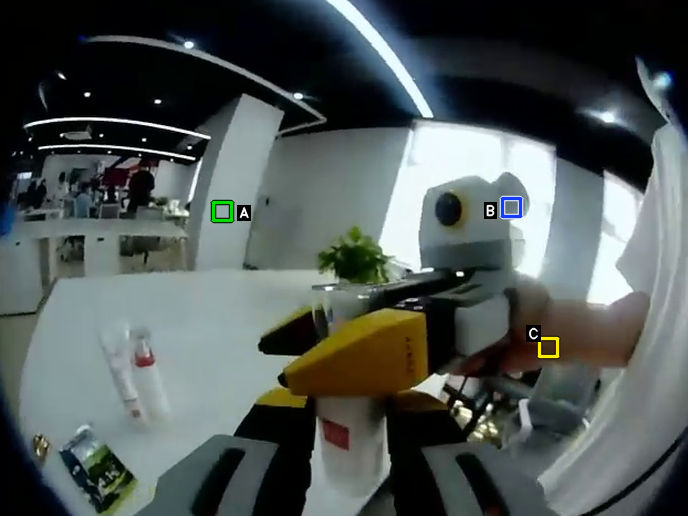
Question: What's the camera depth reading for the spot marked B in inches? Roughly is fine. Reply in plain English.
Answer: Estimated at 5 inches.

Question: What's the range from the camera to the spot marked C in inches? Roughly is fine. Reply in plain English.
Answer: Depth: 5 inches.

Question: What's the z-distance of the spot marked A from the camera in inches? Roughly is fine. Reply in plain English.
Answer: About 97 inches.

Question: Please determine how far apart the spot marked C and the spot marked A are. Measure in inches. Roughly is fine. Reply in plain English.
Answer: Around 114 inches, point to point.

